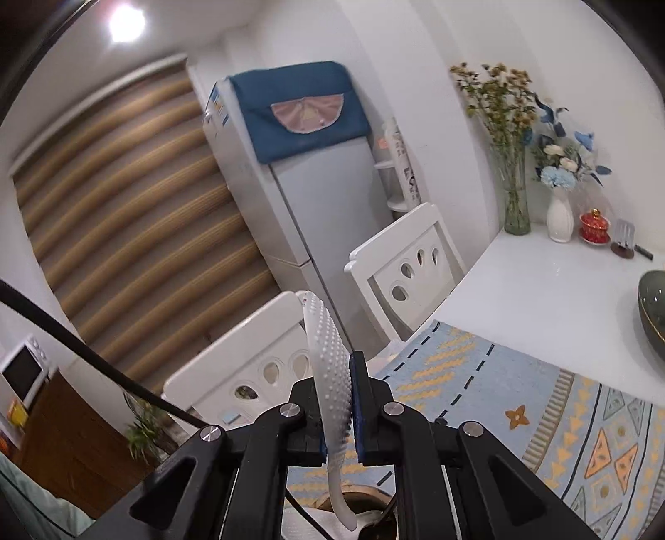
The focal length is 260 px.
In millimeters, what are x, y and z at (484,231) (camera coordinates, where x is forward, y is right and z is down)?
(660, 459, -192)

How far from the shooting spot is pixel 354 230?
1.048 m

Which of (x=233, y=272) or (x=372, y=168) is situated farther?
(x=233, y=272)

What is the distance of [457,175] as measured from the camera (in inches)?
24.65

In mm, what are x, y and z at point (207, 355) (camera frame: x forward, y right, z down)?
(396, -218, 106)

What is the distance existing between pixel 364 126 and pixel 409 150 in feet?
1.172

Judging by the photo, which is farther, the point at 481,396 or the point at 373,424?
the point at 481,396

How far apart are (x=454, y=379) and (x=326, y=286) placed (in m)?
0.738

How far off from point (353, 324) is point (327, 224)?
1.544 feet

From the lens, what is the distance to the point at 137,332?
113.9cm

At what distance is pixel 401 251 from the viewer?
58.3cm

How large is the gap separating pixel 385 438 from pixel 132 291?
1.525 metres

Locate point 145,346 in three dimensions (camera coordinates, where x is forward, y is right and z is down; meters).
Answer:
(1.179, -1.102, 0.306)

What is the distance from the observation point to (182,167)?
111.8 centimetres

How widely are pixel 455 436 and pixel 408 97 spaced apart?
825 mm

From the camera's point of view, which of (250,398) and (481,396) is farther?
(250,398)

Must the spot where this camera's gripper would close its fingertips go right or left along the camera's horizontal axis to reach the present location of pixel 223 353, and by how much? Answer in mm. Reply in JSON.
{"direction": "left", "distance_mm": 194}

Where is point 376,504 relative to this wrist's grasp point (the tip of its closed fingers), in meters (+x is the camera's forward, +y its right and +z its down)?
(0.048, 0.039, 0.161)

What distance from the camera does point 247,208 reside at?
1141 mm

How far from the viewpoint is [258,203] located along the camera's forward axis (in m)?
0.947

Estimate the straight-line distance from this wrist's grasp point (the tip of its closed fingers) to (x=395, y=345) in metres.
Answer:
0.382

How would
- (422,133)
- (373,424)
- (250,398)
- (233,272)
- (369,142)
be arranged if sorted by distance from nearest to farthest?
(373,424), (250,398), (422,133), (369,142), (233,272)

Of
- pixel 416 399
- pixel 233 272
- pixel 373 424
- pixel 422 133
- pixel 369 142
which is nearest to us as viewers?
pixel 373 424

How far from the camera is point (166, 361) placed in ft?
4.163

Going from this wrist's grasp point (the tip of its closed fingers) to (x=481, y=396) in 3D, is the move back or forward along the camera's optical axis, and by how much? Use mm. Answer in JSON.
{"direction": "forward", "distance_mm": 190}

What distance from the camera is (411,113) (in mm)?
601

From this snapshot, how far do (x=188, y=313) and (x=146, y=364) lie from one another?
432 mm
